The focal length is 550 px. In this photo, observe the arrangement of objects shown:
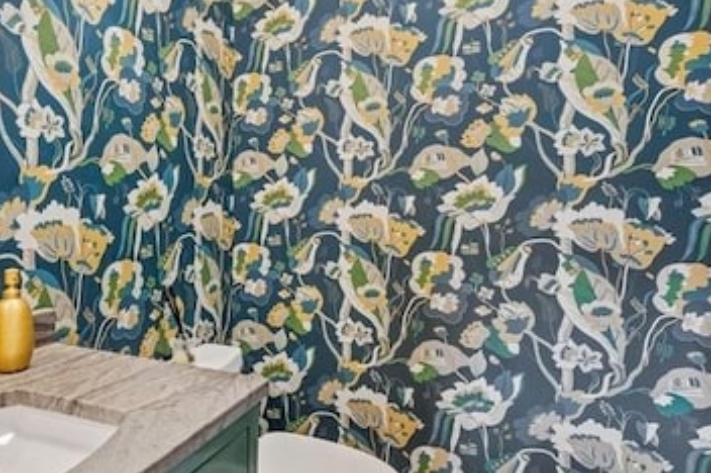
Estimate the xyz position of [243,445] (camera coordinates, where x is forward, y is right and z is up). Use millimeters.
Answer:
(914, -188, -339)

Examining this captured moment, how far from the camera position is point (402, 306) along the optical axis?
1783mm

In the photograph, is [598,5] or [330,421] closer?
[598,5]

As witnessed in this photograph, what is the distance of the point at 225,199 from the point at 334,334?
0.60 meters

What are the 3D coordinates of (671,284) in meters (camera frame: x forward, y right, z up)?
(1.59, 0.83, -0.12)

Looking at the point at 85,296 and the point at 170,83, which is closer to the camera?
the point at 85,296

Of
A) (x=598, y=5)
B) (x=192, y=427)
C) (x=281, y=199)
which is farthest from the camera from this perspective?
(x=281, y=199)

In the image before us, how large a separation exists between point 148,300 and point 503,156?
1117mm

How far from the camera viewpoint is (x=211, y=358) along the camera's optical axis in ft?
5.16

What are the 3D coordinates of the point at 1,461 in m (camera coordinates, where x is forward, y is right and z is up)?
(0.77, -0.52, -0.33)

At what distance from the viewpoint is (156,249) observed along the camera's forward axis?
1.57 metres

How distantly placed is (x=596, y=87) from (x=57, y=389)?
4.96ft

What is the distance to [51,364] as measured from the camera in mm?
1018

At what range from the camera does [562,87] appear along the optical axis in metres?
1.61

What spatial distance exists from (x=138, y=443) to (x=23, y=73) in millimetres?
849

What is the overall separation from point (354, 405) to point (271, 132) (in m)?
0.95

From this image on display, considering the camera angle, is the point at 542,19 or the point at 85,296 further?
the point at 542,19

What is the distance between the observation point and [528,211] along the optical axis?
167 cm

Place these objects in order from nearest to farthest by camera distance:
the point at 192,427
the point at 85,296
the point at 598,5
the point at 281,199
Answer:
the point at 192,427 < the point at 85,296 < the point at 598,5 < the point at 281,199

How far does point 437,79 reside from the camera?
5.58 feet

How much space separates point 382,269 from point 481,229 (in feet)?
1.08

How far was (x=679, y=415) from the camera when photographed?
1.62 meters

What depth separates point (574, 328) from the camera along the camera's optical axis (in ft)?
5.46
